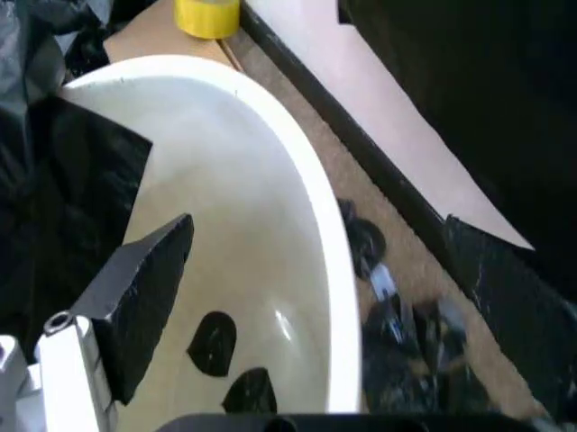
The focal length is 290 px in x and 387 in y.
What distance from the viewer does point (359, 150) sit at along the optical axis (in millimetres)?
426

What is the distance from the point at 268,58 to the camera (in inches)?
22.02

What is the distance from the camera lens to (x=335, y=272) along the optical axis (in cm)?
11.2

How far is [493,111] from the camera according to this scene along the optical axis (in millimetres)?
138

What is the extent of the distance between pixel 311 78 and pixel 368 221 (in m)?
0.190

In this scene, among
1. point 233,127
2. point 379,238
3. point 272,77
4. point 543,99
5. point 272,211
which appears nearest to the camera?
point 543,99

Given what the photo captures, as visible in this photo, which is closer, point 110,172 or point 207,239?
point 110,172

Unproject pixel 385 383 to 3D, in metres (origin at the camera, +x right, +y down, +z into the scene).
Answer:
(0.115, 0.144, 0.334)

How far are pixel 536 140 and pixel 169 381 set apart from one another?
33.0 cm

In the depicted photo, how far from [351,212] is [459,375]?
0.195 meters

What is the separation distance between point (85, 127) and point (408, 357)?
356 mm

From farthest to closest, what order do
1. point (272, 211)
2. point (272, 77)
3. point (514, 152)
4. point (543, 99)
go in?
1. point (272, 77)
2. point (272, 211)
3. point (514, 152)
4. point (543, 99)

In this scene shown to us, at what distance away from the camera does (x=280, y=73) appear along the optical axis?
538mm

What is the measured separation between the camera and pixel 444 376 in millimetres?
326

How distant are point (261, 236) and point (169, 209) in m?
0.080

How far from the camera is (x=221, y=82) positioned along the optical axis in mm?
166

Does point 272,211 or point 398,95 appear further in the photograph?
point 398,95

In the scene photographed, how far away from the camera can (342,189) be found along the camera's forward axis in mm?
435

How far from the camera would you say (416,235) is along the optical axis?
38.6cm

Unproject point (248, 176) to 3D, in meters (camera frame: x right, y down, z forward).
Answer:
(-0.026, -0.021, 0.206)

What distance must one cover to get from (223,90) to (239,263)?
15.0 cm

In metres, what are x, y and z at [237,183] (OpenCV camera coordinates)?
(-0.036, -0.019, 0.217)

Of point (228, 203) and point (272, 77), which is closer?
point (228, 203)
